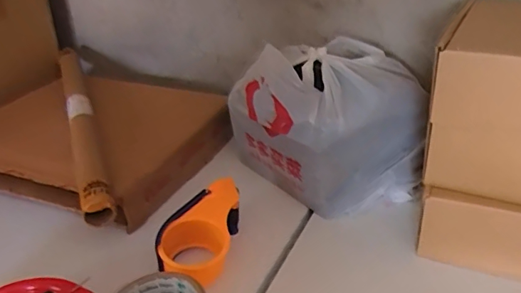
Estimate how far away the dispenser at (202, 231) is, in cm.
57.5
